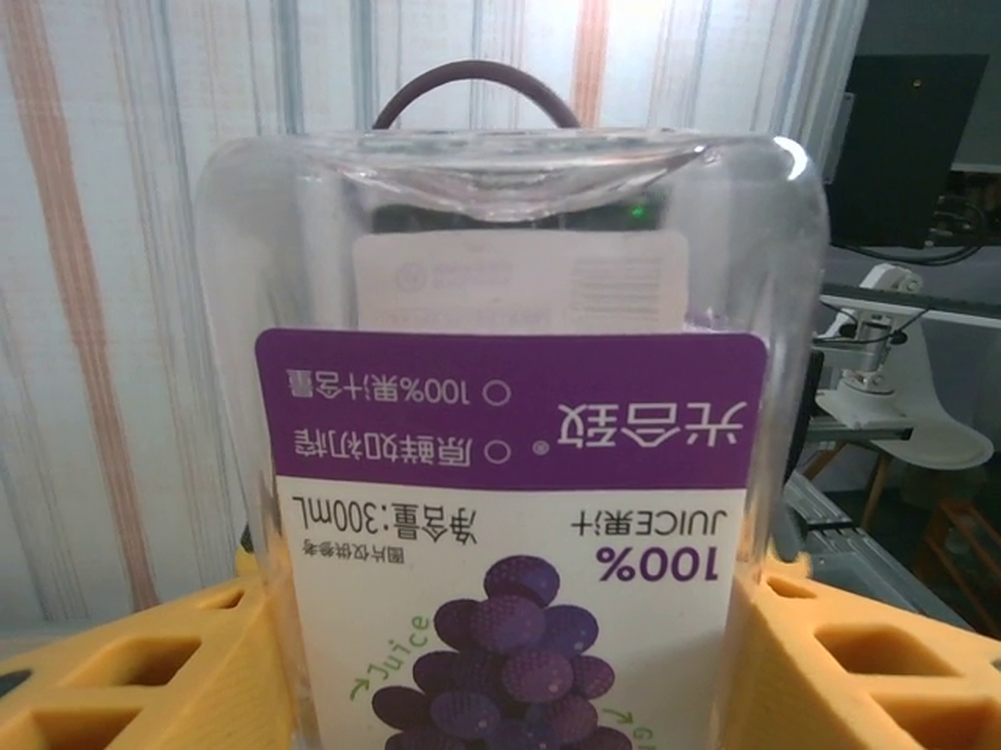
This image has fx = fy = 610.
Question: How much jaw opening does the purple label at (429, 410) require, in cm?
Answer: 1.7 cm

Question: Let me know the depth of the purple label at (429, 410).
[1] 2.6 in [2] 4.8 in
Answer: [1] 2.6 in

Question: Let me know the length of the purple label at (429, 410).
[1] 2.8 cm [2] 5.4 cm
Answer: [2] 5.4 cm

